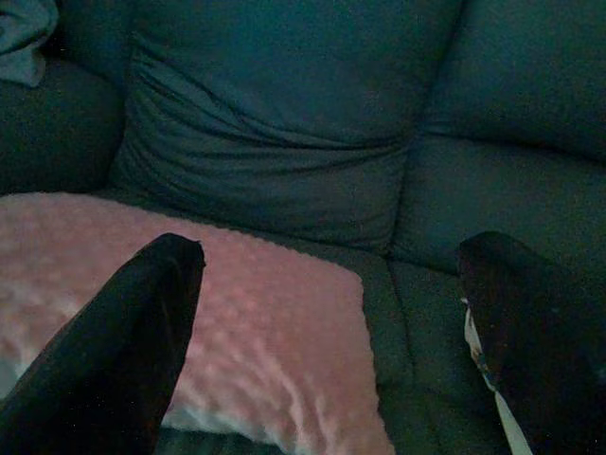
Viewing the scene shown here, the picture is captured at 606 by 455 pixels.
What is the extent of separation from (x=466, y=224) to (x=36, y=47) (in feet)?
2.370

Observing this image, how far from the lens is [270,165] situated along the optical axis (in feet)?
1.967

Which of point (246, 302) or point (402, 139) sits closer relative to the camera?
point (246, 302)

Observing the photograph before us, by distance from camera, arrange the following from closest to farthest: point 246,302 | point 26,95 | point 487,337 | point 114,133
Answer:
1. point 487,337
2. point 246,302
3. point 26,95
4. point 114,133

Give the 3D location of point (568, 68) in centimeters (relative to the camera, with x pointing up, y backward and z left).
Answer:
(23.1, -56.4, -39.7)

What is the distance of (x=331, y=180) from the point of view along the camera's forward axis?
61.3 cm

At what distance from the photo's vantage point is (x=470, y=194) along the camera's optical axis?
618mm

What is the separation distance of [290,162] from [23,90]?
0.384m

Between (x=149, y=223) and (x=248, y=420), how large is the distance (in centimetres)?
22.9

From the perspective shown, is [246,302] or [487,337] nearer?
[487,337]

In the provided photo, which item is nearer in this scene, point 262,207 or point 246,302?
point 246,302

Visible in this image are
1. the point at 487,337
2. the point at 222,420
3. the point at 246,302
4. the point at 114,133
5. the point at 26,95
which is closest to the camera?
the point at 487,337

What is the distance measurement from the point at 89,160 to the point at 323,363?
503 millimetres

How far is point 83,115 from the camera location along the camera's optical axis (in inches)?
23.11

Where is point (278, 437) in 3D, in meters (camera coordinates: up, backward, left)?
(-0.150, -0.269, 0.016)

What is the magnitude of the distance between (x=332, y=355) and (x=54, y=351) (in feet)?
0.940

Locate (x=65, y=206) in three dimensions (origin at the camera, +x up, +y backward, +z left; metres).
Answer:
(0.018, -0.386, 0.239)

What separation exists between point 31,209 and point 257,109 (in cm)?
32.9

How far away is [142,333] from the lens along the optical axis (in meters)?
0.065

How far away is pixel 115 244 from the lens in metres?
0.356

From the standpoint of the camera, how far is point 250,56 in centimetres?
56.2

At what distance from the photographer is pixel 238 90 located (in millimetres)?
576

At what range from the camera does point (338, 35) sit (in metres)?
0.549
